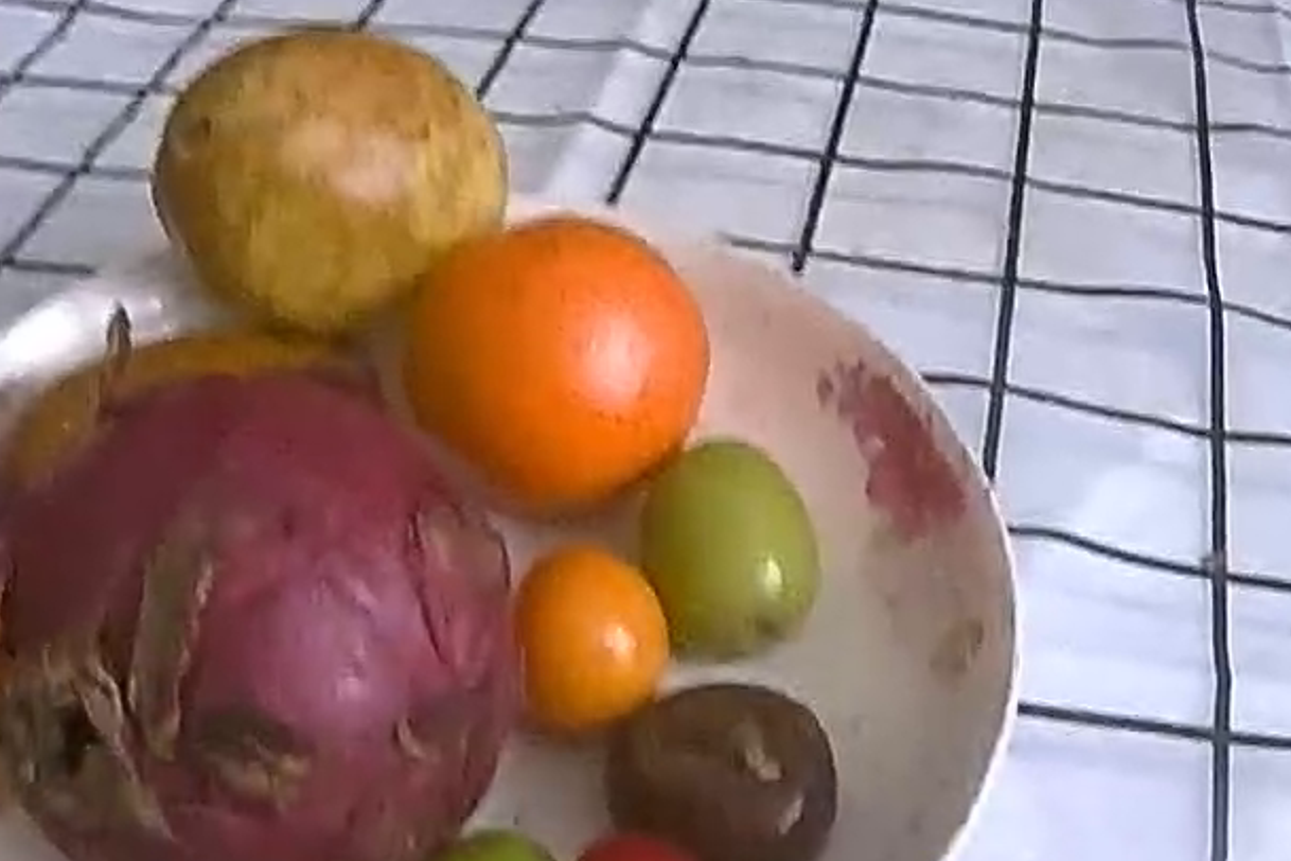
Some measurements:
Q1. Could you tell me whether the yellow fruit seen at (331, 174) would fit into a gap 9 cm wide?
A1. yes

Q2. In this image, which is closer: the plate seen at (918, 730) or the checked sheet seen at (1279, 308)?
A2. plate

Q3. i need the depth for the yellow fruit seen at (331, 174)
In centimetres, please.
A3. 25.0

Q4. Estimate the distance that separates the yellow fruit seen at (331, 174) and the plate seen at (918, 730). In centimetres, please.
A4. 13.1

